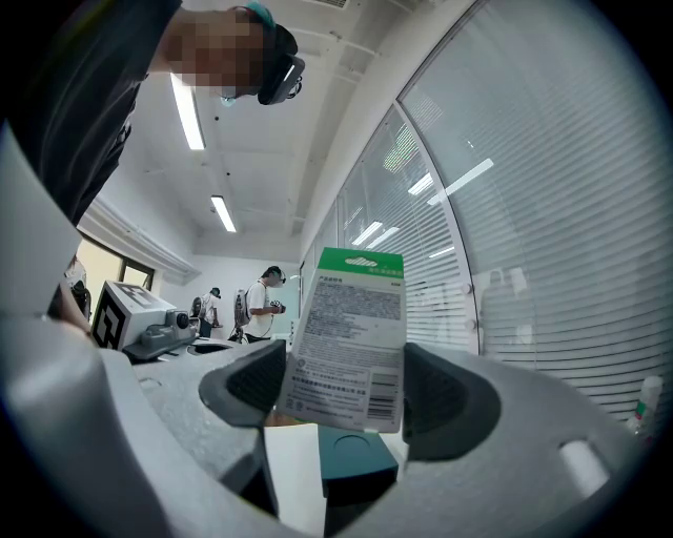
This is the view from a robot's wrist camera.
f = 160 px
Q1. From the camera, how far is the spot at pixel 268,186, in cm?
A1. Estimated at 303 centimetres.

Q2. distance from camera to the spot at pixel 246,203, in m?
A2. Roughly 3.45 metres from the viewpoint.

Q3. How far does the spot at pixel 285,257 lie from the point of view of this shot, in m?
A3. Approximately 4.96 metres.

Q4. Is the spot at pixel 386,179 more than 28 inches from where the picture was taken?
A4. yep

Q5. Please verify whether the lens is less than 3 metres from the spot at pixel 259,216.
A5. nope

